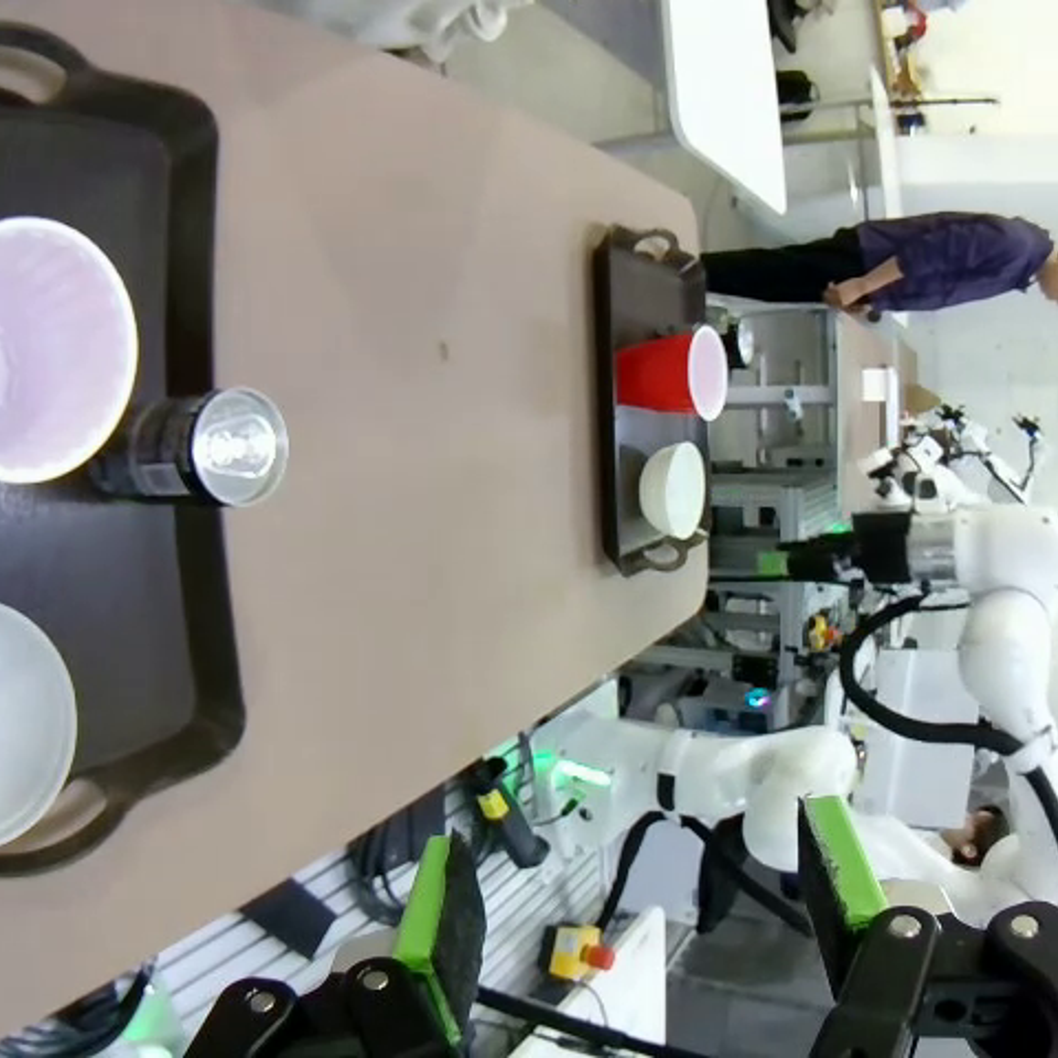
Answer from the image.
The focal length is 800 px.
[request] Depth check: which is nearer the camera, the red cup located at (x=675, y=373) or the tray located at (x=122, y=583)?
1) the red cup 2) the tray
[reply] 2
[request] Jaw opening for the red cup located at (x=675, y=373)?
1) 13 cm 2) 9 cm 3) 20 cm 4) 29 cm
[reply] 2
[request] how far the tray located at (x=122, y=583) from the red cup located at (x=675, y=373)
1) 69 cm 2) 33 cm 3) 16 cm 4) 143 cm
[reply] 1
